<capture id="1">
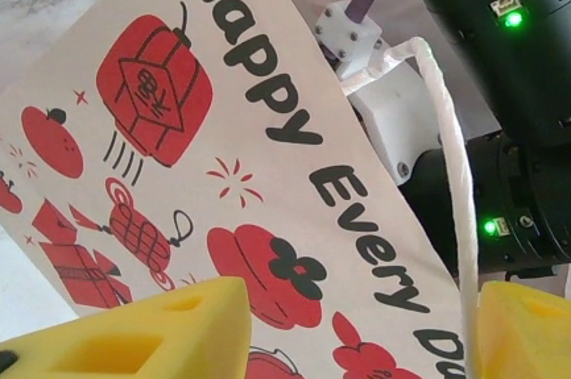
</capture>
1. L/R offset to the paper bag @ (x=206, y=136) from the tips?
For the fingers to line up with the paper bag @ (x=206, y=136), the hand should shift 5.5 centimetres to the left.
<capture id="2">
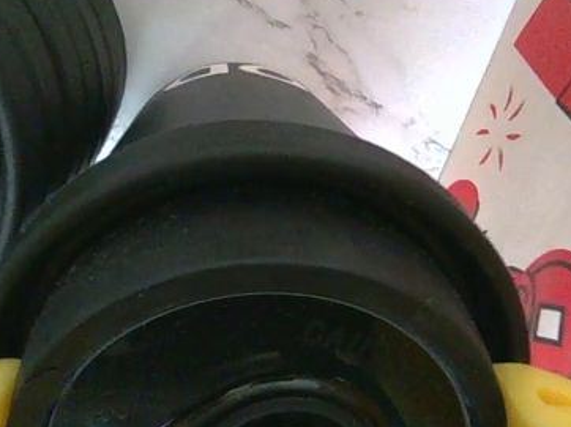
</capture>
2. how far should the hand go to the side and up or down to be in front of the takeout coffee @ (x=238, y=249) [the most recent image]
The in-plane displacement between the gripper axis and the takeout coffee @ (x=238, y=249) amounts to 0.2 centimetres to the left and 3.2 centimetres up.
